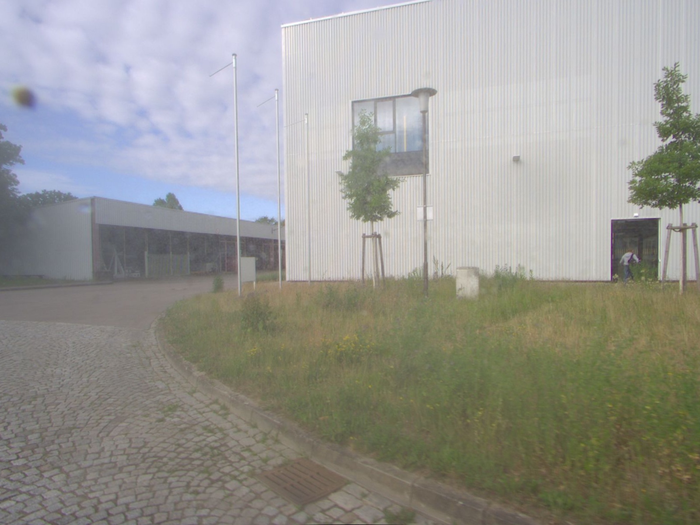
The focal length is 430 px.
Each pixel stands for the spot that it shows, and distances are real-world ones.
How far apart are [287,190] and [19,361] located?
19659 mm

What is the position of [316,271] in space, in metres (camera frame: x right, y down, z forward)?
(-1.95, 0.52, 24.84)

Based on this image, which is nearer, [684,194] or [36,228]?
[684,194]

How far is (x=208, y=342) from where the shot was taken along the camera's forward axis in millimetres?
7244

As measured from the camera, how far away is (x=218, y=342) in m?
7.07

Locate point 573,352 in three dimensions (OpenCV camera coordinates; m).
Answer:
(3.13, 1.22, 5.99)

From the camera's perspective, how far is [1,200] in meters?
28.7

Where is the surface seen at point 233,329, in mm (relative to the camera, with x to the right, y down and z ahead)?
(-2316, 1279, 8500)

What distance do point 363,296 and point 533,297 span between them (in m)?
4.55

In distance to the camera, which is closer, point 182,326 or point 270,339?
point 270,339

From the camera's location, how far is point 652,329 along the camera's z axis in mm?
7398

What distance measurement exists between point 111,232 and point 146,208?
1767 centimetres

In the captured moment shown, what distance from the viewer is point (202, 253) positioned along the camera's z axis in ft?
152

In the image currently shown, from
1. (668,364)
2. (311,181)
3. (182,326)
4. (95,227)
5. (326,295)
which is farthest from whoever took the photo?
(95,227)

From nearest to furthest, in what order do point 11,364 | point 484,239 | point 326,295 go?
1. point 11,364
2. point 326,295
3. point 484,239

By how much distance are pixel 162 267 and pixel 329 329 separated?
105 ft

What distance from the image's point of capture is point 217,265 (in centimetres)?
4460

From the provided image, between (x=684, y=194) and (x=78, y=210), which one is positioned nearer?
(x=684, y=194)

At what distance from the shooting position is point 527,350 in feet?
20.1

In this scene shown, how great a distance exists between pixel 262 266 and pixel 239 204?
42386mm

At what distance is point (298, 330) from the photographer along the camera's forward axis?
7156 mm

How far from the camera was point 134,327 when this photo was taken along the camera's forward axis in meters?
9.75

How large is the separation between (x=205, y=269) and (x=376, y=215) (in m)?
32.3
